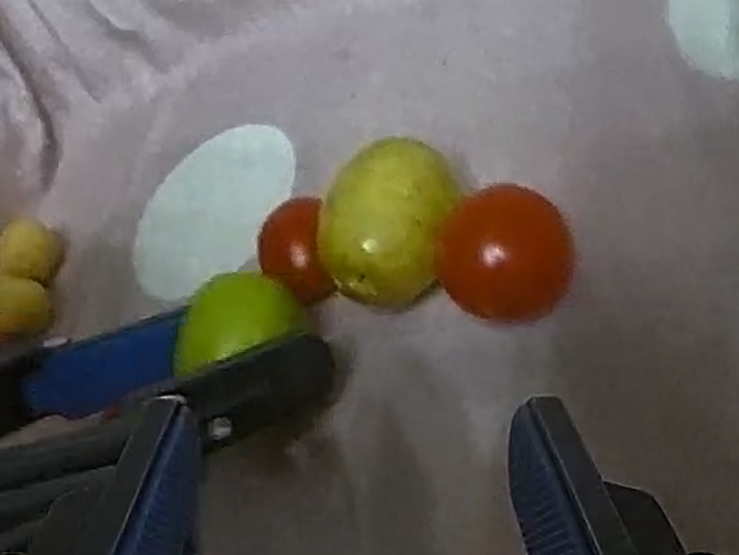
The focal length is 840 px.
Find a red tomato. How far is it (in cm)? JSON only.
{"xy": [506, 255], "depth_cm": 17.9}
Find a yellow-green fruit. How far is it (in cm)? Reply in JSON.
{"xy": [394, 194], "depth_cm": 19.9}
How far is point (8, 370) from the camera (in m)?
0.19
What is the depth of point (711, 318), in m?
0.14
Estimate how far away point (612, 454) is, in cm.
15.4
